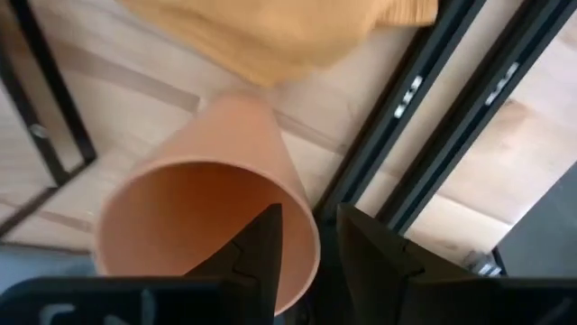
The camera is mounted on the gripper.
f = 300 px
Would the beige cup remain out ahead of the end effector after it moves 5 centimetres forward?
A) Yes B) No

B)

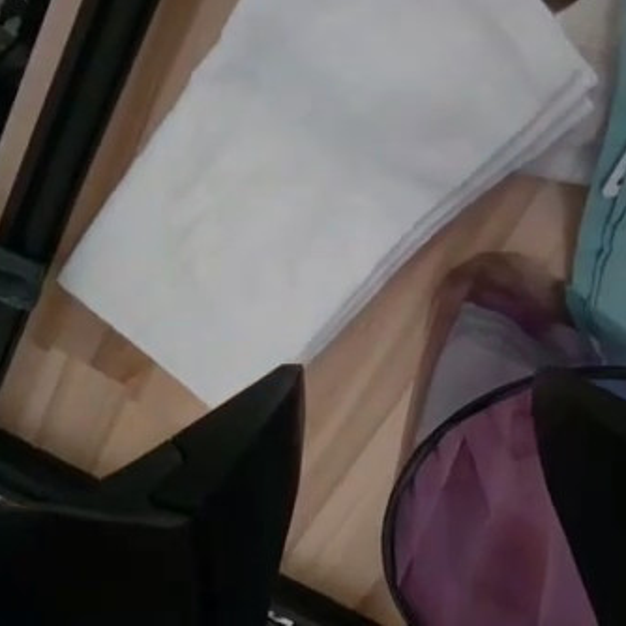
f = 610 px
Would the white towel located at column 394, row 75 remain out ahead of the end effector after it moves 8.4 centimetres forward?
A) Yes B) No

A)

